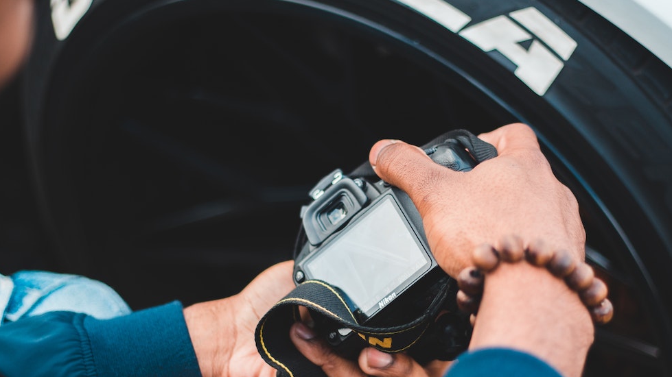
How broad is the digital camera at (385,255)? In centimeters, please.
11.5 centimetres
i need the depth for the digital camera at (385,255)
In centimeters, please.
56.7 centimetres
